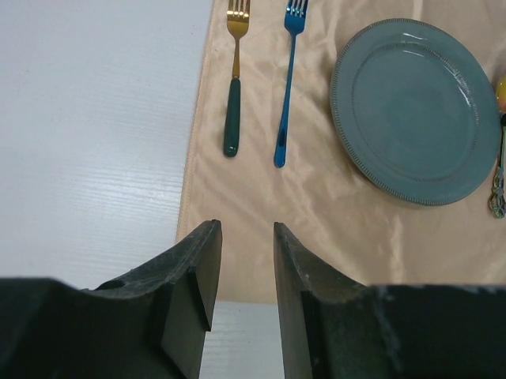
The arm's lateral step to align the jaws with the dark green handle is 22 mm to the left.
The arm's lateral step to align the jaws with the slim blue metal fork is 47 mm to the right.
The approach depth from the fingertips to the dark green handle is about 145 mm.
